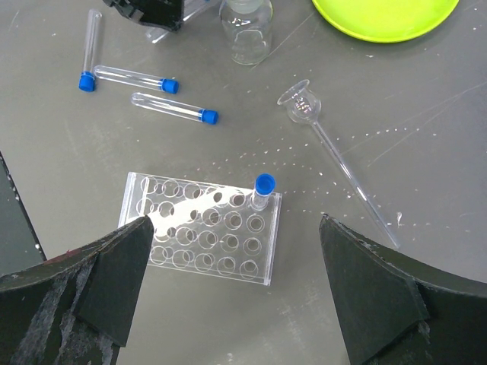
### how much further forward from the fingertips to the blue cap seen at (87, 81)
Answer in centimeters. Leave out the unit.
18.8

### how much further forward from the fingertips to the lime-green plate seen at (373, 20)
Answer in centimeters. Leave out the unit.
23.0

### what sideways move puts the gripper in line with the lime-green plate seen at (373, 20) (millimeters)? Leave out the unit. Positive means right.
+132

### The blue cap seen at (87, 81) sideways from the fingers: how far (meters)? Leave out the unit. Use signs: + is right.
-0.151

